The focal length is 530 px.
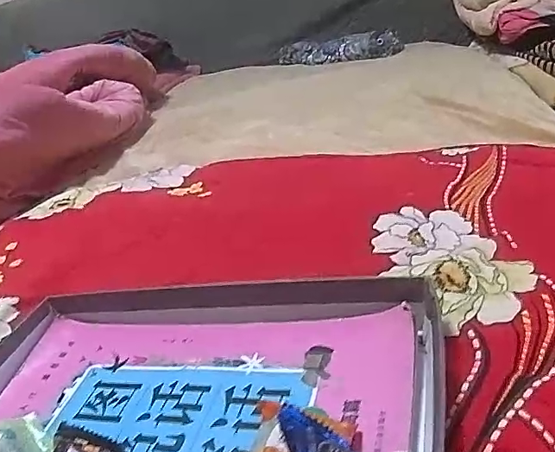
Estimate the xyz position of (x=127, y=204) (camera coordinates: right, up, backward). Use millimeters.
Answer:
(-187, 30, -650)

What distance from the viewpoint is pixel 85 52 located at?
1.281 m

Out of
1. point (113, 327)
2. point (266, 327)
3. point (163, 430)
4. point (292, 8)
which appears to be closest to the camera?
point (163, 430)

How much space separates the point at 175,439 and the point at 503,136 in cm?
63.0

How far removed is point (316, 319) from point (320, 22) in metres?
1.808

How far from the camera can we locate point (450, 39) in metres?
1.859

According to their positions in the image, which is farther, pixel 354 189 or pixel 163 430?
pixel 354 189

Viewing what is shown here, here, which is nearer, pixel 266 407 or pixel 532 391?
pixel 532 391

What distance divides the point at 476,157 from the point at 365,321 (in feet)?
1.128

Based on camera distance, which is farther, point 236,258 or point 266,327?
point 236,258

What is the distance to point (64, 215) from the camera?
0.654m

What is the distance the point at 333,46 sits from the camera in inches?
69.71

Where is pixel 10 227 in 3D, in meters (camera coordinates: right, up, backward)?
(-0.366, 0.007, -0.670)

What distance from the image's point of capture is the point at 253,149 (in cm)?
82.7

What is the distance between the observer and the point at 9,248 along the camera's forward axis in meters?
0.593

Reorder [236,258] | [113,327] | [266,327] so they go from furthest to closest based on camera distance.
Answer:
[236,258] → [113,327] → [266,327]

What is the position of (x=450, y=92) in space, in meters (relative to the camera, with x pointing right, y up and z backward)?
(0.344, 0.269, -0.988)

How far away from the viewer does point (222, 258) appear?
48.2 centimetres

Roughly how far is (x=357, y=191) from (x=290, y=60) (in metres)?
1.414

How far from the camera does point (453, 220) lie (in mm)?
479

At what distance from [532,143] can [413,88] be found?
18.22 inches

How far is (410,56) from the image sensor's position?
154.1 cm

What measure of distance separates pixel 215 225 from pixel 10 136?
47.8 cm
